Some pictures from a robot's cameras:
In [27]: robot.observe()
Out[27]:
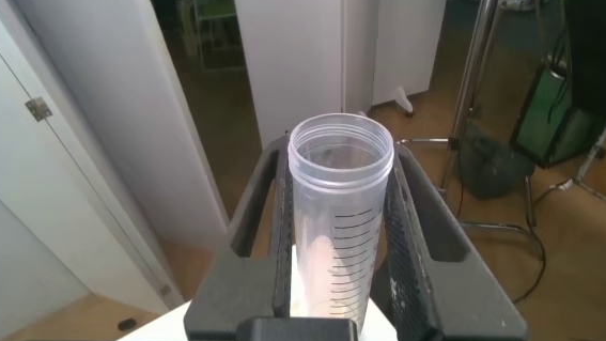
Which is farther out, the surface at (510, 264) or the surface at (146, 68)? the surface at (510, 264)
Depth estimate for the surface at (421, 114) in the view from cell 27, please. 2.02 m
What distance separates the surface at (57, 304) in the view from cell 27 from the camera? 1.31 m
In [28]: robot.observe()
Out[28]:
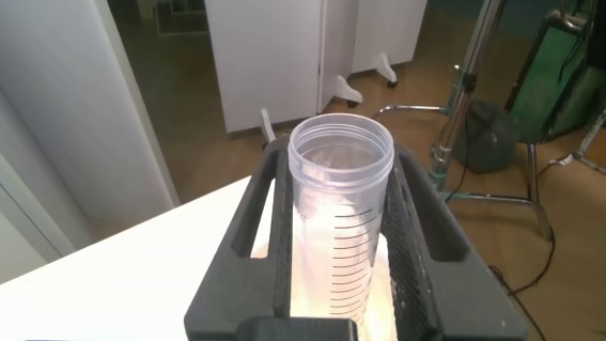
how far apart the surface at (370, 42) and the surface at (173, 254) 1.68 m
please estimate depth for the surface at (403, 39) 1.79 m
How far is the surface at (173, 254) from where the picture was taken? 0.26 m
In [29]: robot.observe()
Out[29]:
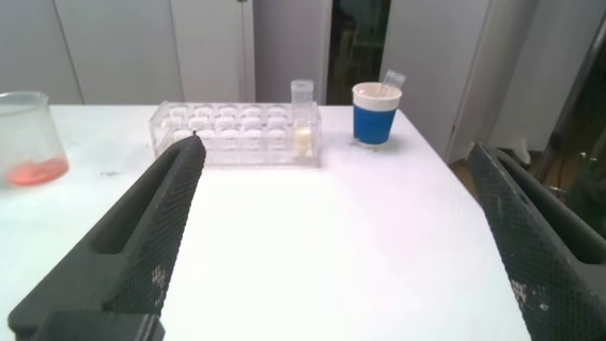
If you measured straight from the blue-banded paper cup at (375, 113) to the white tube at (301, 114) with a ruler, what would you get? 0.12 m
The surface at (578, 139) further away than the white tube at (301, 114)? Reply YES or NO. YES
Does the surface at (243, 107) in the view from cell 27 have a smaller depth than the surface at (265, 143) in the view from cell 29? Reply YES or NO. NO
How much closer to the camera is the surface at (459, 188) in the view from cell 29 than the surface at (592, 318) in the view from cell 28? 0.46 m
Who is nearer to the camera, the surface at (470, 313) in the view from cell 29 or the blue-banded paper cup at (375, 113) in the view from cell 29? the surface at (470, 313) in the view from cell 29
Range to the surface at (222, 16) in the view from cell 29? 1.07 m
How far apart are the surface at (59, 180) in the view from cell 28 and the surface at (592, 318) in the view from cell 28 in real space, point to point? 1.54 m
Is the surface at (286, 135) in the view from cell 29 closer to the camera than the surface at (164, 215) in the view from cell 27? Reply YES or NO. YES
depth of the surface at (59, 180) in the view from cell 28 0.98 m
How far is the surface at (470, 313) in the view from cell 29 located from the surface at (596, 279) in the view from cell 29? 0.28 m
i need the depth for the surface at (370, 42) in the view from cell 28 1.72 m
